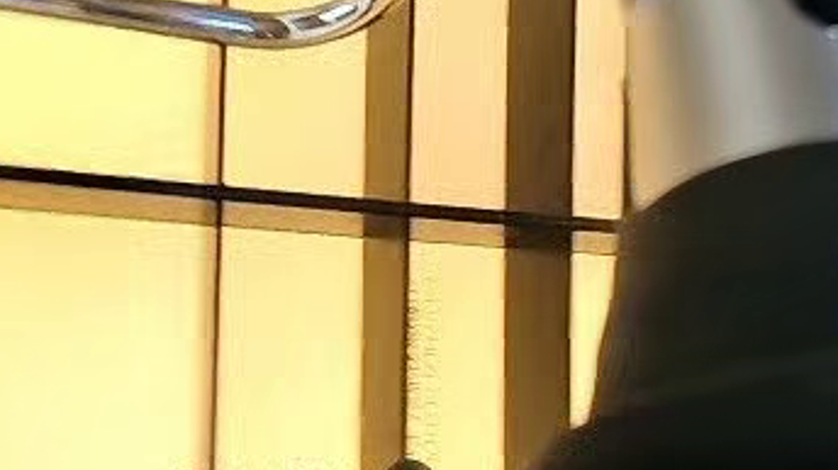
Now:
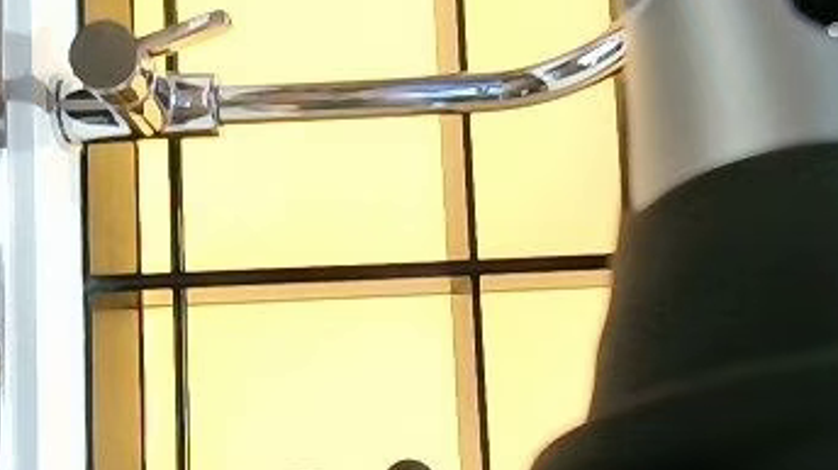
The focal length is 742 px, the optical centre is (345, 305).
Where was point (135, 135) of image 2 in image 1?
out of view
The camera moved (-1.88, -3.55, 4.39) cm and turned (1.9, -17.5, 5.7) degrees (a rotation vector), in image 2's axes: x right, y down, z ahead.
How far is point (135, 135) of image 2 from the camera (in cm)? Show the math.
Same point in image 1: out of view, so can't triangulate
Estimated depth ≈ 45.8 cm
